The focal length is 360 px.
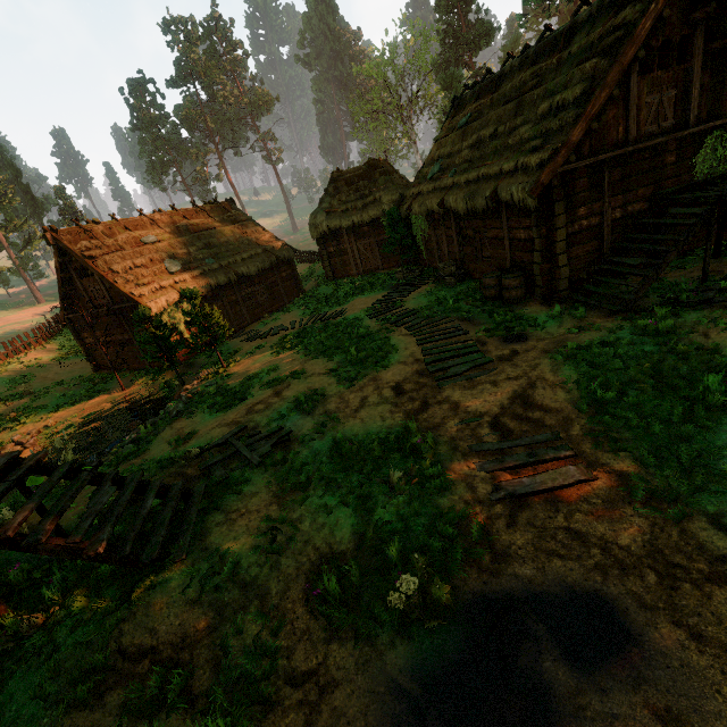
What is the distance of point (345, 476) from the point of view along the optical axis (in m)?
6.16

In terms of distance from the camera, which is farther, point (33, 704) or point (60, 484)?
point (60, 484)

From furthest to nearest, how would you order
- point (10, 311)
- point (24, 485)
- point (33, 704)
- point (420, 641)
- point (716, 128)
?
point (10, 311) → point (716, 128) → point (24, 485) → point (33, 704) → point (420, 641)

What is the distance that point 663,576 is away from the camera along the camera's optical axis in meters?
3.71

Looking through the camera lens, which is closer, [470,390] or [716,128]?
[470,390]

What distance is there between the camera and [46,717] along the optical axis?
398 centimetres

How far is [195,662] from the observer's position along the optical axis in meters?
4.19

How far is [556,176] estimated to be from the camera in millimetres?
9969

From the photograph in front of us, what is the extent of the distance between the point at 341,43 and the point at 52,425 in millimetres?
78174

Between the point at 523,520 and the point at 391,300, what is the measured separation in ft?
41.4

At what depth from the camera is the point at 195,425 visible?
11.0 metres

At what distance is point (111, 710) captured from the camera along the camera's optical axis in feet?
12.8

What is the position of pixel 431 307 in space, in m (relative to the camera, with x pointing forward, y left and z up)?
(13.92, -2.59, 2.15)

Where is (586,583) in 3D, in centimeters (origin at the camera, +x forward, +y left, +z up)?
(384, -236, -232)

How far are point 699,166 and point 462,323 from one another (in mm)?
8346

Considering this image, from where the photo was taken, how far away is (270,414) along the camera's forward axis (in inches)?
372

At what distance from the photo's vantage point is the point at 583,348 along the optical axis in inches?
308

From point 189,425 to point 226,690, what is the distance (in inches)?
333

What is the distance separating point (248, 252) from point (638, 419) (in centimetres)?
2330

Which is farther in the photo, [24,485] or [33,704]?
[24,485]

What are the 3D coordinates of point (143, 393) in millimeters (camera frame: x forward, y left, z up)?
(17406, 10525, -1441)

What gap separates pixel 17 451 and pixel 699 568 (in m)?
9.26

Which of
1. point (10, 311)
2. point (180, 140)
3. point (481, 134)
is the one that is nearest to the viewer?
point (481, 134)
